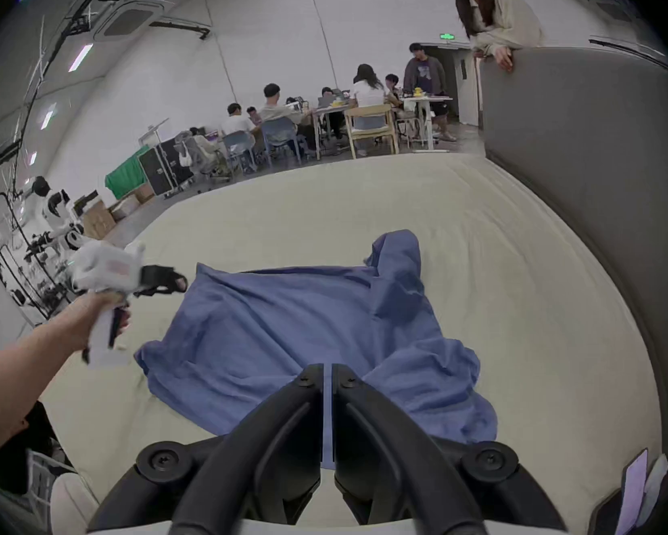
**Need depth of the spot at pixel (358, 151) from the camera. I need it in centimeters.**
About 299.0 cm

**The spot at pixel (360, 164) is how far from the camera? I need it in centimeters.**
About 100.2 cm

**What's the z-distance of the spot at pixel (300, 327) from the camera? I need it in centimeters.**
About 36.0 cm

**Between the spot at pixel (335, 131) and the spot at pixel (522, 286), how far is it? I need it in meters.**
About 4.450 m

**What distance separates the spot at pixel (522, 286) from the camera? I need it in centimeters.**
About 33.1 cm

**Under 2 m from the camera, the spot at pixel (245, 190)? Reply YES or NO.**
YES

